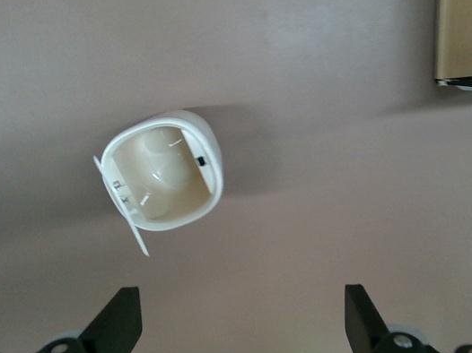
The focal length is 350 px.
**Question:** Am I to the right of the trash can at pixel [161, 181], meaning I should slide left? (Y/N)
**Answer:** Y

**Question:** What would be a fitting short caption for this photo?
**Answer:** Open white container between gripper fingers and a box edge

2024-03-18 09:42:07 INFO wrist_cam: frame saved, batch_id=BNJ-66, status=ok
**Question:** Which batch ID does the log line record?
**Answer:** BNJ-66

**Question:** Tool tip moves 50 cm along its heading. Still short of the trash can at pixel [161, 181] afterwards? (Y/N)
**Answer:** N

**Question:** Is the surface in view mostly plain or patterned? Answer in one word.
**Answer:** Plain

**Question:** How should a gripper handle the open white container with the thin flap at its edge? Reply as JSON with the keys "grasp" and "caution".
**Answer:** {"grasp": "close gently on the outer sides of the body", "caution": "avoid pulling on or bending the thin flap"}

